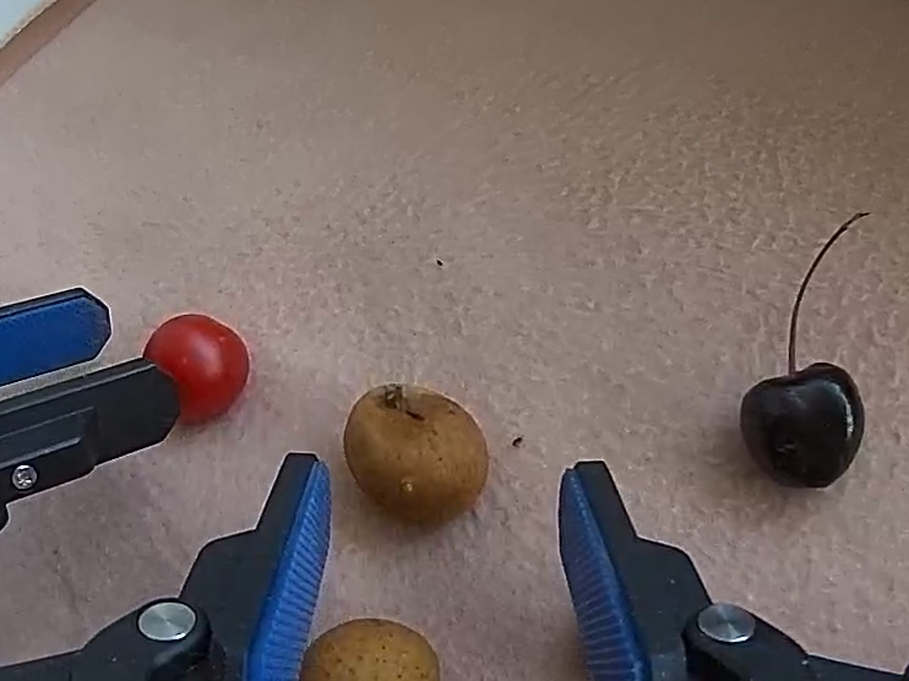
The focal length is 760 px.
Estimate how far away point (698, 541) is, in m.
0.138
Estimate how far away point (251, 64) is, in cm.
24.2
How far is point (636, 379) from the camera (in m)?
0.159
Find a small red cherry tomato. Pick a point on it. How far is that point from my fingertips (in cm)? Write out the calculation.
Where the fingertips would meet: at (443, 499), depth ≈ 12.9 cm
Small red cherry tomato: at (195, 352), depth ≈ 16.6 cm
Ahead = object depth - fingertip depth = 16.6 - 12.9 = 3.7 cm
Right of the fingertips ≈ -5.6 cm
Down from the fingertips ≈ -2.3 cm
Distance = √(ahead² + right² + down²) = √(3.7² + (-5.6)² + (-2.3)²) = 7.1 cm
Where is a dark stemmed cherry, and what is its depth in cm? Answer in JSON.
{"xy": [800, 424], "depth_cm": 12.9}
